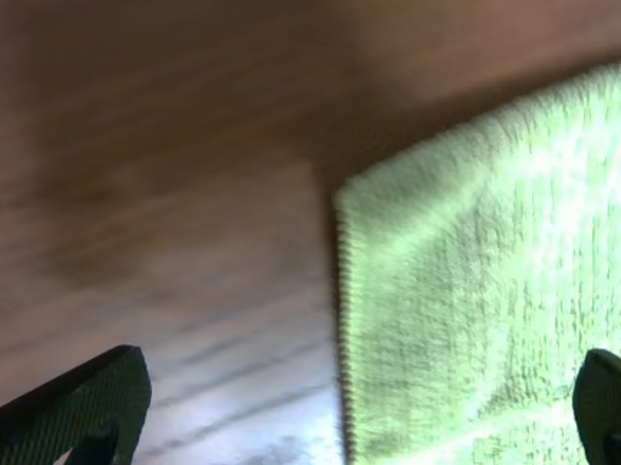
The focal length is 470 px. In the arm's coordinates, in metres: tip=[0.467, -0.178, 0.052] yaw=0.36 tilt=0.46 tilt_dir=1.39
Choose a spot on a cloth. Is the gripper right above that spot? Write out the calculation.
Cloth: pixel (591, 223)
Going straight down, the gripper lands at: (309, 298)
Error right in the image ≈ 0.107 m
Error up in the image ≈ 0.024 m
Image right, in the arm's axes = (cos(yaw), sin(yaw)) = (cos(0.36), sin(0.36)) = (0.936, 0.352)
Image up, in the arm's axes = (-sin(yaw), cos(yaw)) = (-0.352, 0.936)
Move = error right × image right + error up × image up = 0.107 × (0.936, 0.352) + 0.024 × (-0.352, 0.936) = (0.092, 0.060) m
Goal = tip + move = (0.467, -0.178) + (0.092, 0.060) = (0.559, -0.118) m
Length of the move = √(0.092² + 0.060²) = 0.110 m
Lined up (within 0.02 m)? 0.110 ≥ 0.02, so no
